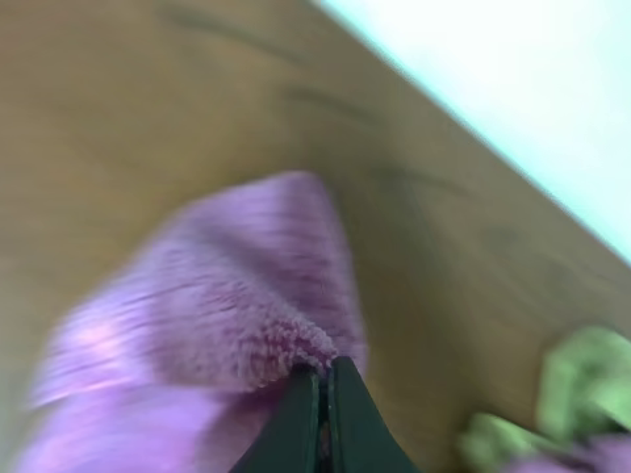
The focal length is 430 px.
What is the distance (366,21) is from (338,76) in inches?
2.33

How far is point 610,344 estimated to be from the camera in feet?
1.328

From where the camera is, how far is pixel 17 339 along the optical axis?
8.85 inches

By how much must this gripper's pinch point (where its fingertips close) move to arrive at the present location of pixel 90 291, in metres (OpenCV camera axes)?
(-0.129, -0.003, 0.149)

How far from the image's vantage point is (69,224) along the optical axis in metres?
0.246

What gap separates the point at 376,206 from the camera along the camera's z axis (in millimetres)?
355

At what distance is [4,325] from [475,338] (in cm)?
34.8

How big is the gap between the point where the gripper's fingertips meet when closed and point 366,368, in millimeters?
239

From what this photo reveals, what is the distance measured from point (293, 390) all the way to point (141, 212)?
0.221m

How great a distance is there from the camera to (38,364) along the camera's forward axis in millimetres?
227

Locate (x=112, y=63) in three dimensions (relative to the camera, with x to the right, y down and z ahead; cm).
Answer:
(-13.1, -11.2, 27.3)

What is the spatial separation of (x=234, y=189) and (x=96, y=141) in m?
0.090

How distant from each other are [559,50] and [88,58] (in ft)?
1.154

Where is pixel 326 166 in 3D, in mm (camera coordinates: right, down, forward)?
(9, -56, 338)

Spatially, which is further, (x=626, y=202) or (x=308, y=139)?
(x=626, y=202)

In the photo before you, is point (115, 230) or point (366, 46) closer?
point (115, 230)

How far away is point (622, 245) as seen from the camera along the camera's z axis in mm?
508

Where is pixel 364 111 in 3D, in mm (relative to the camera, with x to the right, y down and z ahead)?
(43, -108, 367)

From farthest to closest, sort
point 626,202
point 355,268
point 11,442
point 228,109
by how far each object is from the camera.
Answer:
1. point 626,202
2. point 355,268
3. point 228,109
4. point 11,442

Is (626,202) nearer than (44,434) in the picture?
No

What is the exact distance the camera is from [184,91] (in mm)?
294

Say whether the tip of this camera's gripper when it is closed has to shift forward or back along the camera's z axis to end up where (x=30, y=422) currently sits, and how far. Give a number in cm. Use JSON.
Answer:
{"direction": "forward", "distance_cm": 12.6}

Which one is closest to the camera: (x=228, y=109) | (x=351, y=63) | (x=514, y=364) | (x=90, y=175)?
(x=90, y=175)

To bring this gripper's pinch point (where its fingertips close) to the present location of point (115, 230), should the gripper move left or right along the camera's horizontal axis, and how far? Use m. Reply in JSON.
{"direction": "left", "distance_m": 0.121}

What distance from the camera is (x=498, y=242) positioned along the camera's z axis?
0.419m

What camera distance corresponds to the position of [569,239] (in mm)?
477

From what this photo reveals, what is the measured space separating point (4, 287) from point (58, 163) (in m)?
0.075
